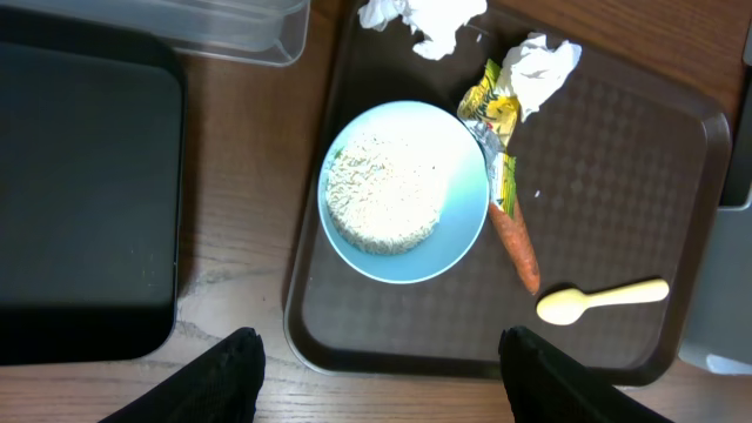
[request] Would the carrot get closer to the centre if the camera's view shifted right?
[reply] Yes.
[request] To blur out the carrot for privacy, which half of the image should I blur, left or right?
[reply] Right.
